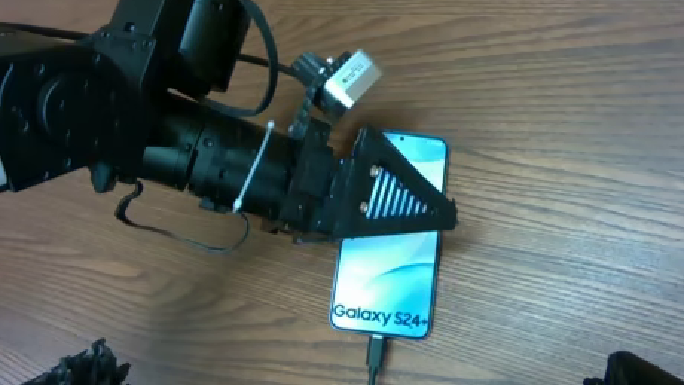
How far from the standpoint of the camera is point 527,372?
32.3 cm

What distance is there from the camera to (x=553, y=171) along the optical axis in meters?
0.350

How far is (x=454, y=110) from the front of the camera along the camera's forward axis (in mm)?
396

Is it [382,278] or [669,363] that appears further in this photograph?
[382,278]

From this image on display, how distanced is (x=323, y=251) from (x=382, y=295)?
0.073 m

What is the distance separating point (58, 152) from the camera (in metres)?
0.221

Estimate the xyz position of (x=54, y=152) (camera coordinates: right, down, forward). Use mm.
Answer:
(-126, -18, 219)

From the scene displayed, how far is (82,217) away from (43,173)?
368 millimetres

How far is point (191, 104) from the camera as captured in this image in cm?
29.2

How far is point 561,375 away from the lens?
1.028ft

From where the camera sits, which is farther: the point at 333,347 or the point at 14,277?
the point at 14,277

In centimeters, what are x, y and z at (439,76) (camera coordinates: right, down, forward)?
(8.4, -9.9, 41.0)

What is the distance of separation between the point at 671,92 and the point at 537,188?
11.5 cm

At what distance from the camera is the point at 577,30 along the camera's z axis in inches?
14.58

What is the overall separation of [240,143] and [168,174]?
4.4cm

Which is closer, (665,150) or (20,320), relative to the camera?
(665,150)

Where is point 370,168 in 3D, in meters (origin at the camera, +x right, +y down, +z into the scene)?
(0.017, -0.013, 0.272)

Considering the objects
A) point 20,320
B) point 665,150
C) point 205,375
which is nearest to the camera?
point 665,150

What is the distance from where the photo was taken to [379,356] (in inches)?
14.10

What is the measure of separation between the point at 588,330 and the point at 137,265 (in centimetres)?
41.4

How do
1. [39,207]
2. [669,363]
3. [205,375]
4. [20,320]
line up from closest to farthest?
[669,363]
[205,375]
[20,320]
[39,207]

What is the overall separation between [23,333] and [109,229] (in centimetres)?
15.2

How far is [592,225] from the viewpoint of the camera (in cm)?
32.9
